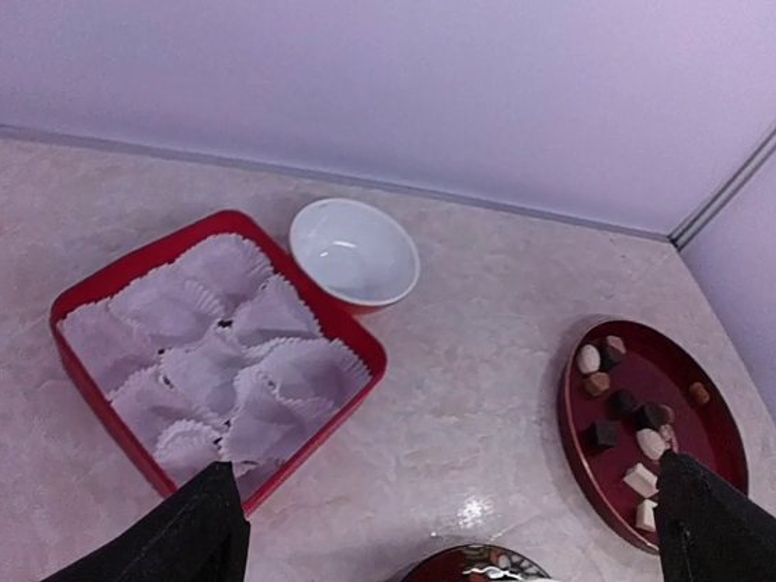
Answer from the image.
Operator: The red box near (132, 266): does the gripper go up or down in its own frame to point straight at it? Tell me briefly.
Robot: Go down.
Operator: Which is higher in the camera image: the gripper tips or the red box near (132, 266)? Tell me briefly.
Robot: In the camera image, the red box near (132, 266) appears higher than the gripper tips.
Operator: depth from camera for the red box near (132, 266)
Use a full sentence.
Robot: The image puts the red box at a depth of 31.1 cm.
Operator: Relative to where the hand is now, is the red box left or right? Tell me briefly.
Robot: Measured against the claw, the red box lies left.
